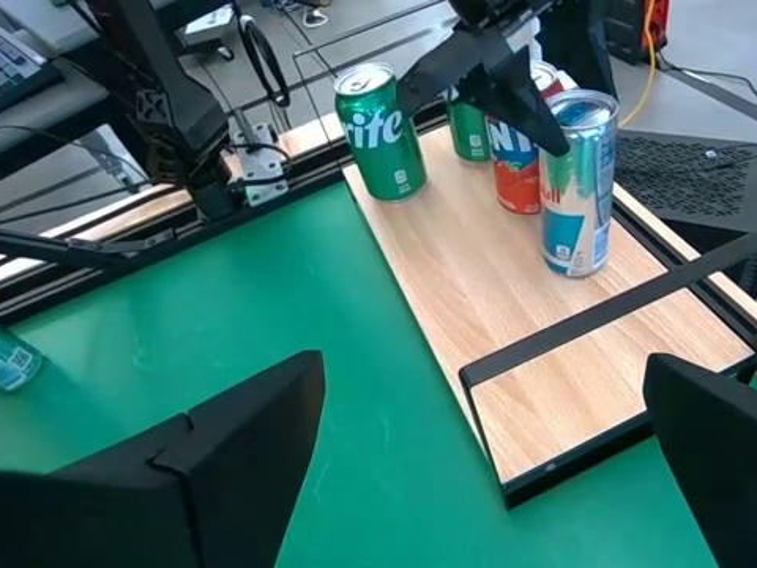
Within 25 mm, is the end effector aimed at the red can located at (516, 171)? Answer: No
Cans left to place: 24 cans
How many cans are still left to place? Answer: 24 cans
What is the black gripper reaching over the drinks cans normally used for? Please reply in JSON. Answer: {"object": "gripper", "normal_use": "grasping and moving objects"}
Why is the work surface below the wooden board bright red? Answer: The work surface is actually green, not red.
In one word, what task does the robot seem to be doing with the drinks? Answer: Sorting
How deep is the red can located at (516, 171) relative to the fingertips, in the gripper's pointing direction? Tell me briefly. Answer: I'd say 346 mm.
